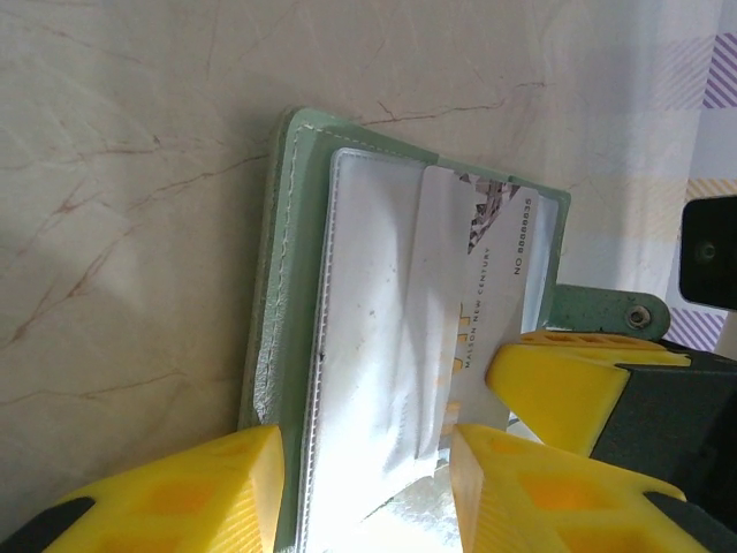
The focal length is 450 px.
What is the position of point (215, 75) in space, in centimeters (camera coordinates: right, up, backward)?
(-2.5, 3.4, -7.6)

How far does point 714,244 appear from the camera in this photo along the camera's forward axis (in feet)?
0.551

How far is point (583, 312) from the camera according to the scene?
0.196 meters

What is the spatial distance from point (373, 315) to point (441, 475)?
0.098 metres

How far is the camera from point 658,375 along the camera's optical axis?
0.130 m

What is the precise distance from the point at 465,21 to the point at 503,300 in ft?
0.284

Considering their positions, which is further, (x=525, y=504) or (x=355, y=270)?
(x=355, y=270)

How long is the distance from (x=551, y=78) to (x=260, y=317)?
162mm

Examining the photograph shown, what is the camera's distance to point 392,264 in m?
0.106

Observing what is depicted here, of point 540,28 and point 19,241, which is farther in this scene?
point 540,28

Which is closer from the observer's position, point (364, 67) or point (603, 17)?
point (364, 67)

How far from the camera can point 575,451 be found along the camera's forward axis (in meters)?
0.132

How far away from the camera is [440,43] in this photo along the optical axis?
122 millimetres

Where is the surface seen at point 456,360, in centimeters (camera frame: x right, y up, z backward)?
(2.9, -2.5, -13.7)

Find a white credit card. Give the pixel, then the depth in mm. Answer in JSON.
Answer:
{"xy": [501, 265], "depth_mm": 148}

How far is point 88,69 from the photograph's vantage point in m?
0.062

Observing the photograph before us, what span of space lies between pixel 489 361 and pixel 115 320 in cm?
11.7

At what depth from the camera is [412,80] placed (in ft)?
0.380
